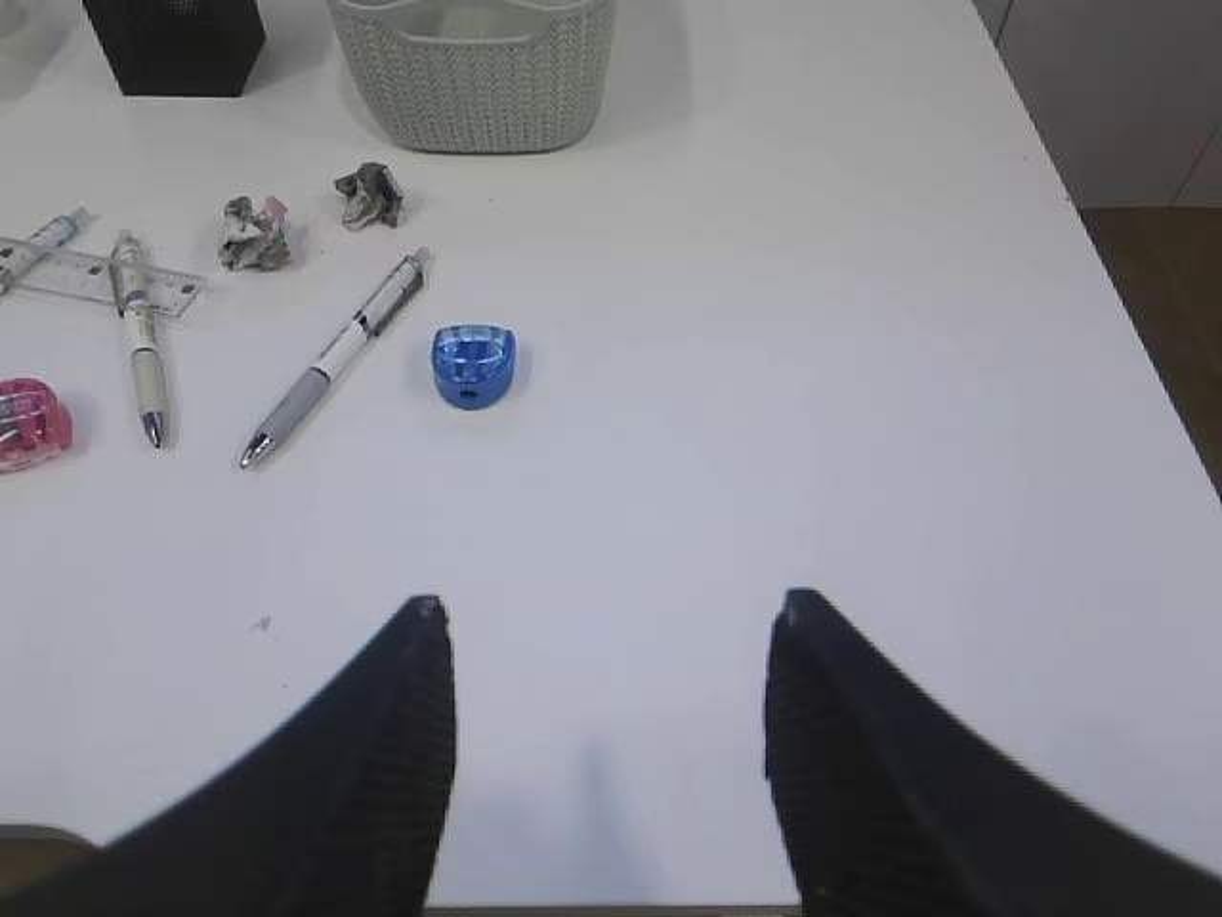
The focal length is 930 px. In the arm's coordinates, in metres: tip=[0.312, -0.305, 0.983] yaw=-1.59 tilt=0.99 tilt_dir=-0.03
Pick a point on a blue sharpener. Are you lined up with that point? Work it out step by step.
Blue sharpener: pixel (472, 365)
Spot straight below the gripper: (588, 862)
Gap right in the image ≈ -0.050 m
Gap up in the image ≈ 0.201 m
Image right, in the arm's axes = (cos(yaw), sin(yaw)) = (cos(-1.59), sin(-1.59)) = (-0.019, -1.000)
Image up, in the arm's axes = (-sin(yaw), cos(yaw)) = (1.000, -0.019)
Move = gap right · image right + gap up · image up = -0.050 · (-0.019, -1.000) + 0.201 · (1.000, -0.019) = (0.202, 0.046) m
New position = tip + move = (0.312, -0.305) + (0.202, 0.046) = (0.514, -0.259) m
Length of the move = √(0.202² + 0.046²) = 0.207 m
Lined up (within 0.02 m)? 0.207 ≥ 0.02, so no
